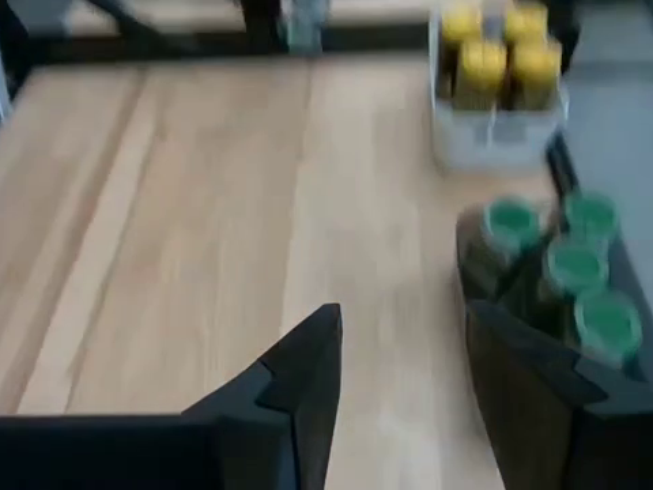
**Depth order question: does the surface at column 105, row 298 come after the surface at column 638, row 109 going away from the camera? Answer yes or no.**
no

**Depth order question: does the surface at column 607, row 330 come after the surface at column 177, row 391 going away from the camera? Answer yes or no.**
no

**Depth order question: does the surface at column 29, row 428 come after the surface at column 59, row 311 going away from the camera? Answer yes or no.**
no

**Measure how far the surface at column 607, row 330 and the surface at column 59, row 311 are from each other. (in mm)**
496

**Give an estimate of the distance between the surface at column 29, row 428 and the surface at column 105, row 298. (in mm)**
476

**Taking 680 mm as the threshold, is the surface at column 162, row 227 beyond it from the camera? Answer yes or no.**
no

